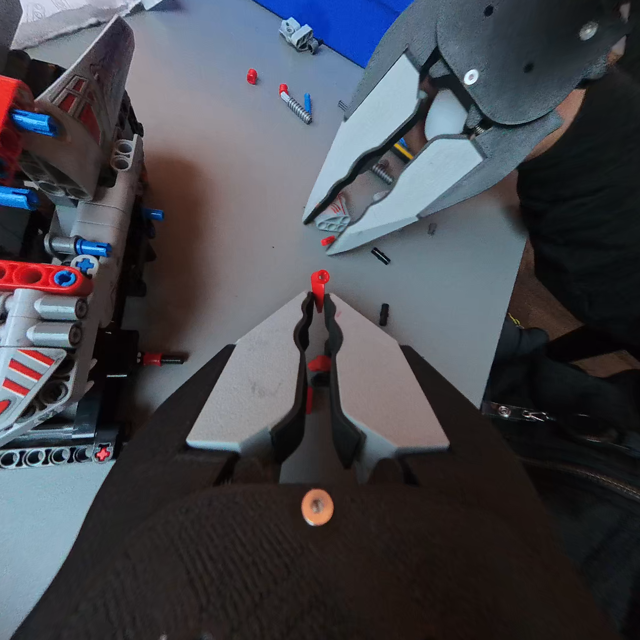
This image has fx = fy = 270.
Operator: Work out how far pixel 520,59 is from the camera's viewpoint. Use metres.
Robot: 0.119 m.
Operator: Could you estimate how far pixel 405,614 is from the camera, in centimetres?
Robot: 3.9 cm.
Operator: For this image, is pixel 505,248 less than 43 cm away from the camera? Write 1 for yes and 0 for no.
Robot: 1
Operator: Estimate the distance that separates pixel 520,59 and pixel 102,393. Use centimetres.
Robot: 23.4 cm.
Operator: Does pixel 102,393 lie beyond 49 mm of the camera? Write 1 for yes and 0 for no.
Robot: 1
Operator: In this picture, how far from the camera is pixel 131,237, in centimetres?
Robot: 12.4 cm.
